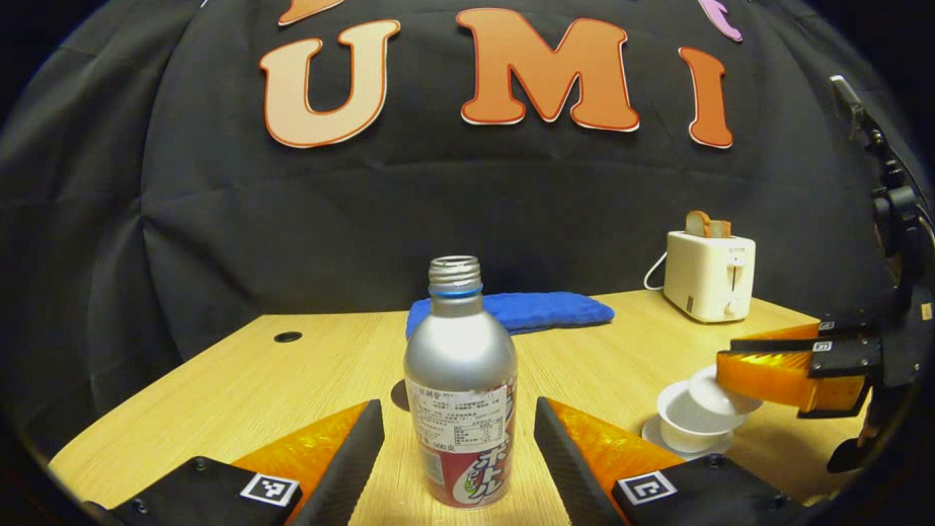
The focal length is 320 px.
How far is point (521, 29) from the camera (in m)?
0.411
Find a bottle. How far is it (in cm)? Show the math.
Location: (462, 359)
Endpoints: (405, 382), (515, 382)
Apparent size = 515 - 405 = 110 px
Real size: about 5.2 cm
Depth = focal length * real size / apparent size = 320 * 5.2 / 110 = 15.1 cm
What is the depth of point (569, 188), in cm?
53.1
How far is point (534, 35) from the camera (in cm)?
41.6
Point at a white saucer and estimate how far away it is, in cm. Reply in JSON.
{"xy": [650, 433], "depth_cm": 19.6}
